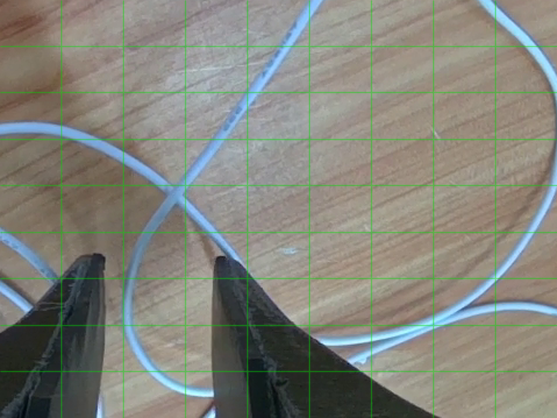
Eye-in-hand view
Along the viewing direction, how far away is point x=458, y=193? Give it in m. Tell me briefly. 0.185m.
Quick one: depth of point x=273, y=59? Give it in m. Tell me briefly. About 0.154m.
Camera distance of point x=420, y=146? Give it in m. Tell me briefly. Approximately 0.175m.
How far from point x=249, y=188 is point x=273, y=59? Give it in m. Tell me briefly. About 0.028m apart.
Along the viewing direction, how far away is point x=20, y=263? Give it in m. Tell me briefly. Close to 0.151m.
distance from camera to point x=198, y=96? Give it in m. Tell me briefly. Looks like 0.151m.
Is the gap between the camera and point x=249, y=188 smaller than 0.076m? No.
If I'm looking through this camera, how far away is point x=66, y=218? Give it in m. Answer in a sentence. I'd say 0.151m.
